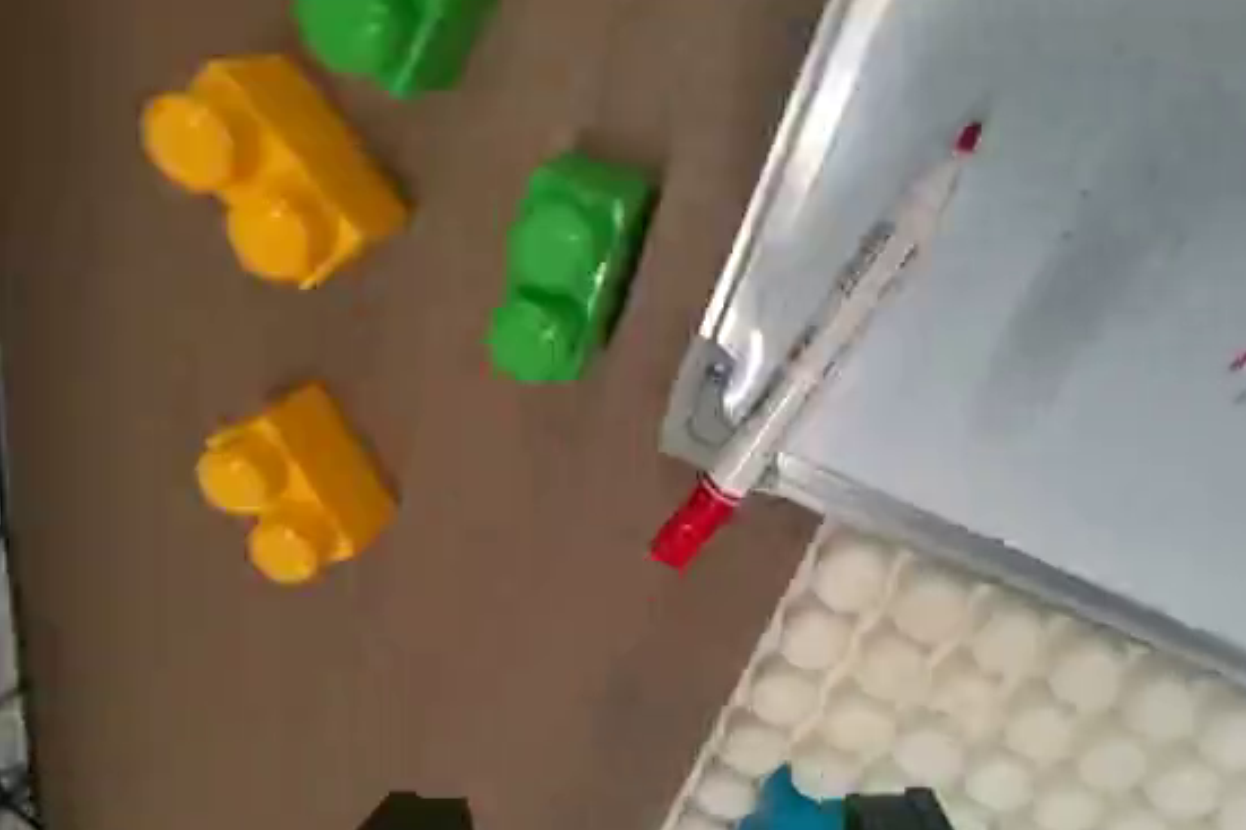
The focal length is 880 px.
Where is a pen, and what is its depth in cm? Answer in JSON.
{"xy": [892, 243], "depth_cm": 26.2}
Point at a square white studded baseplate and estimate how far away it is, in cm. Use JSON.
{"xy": [1163, 797], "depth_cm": 34.0}
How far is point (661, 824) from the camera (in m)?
0.448
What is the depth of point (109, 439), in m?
0.380
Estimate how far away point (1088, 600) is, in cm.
30.9
